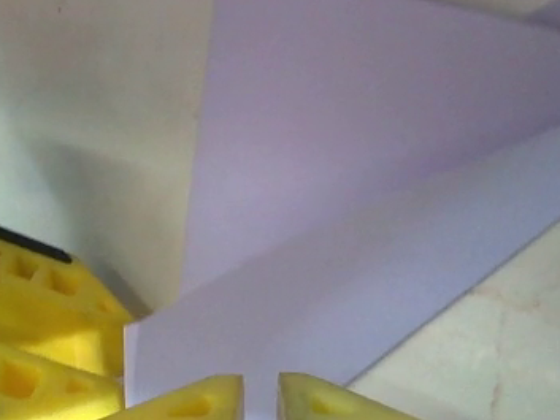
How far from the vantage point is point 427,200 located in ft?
0.390

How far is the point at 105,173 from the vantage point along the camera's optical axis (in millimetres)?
205

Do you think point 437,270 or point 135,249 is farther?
point 135,249

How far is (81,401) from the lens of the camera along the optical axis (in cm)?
14.8

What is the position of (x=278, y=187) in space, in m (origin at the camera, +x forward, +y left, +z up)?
(0.147, 0.001, 0.005)

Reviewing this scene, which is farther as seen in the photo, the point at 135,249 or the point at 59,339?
the point at 135,249

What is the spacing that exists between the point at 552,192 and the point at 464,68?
0.026 meters

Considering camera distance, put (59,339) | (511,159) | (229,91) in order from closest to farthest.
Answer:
(511,159)
(229,91)
(59,339)

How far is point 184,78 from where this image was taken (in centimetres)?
16.6

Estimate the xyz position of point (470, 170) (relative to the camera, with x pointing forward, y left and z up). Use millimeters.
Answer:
(112, -34, 7)

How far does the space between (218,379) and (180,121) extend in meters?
0.098

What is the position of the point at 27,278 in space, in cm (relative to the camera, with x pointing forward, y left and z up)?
(18.8, 7.7, -2.1)

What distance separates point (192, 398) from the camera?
0.272 feet

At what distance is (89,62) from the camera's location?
0.659 feet

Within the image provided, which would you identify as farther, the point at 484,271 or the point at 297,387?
the point at 484,271

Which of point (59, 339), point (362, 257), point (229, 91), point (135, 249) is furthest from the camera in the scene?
point (135, 249)

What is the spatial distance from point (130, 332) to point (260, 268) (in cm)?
5.1

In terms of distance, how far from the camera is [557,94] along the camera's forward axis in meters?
0.099

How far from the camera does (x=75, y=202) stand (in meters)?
0.225

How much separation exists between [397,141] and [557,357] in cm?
4.7

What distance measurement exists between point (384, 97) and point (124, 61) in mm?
96

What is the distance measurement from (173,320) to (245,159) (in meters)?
0.062

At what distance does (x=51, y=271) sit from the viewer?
0.186 metres
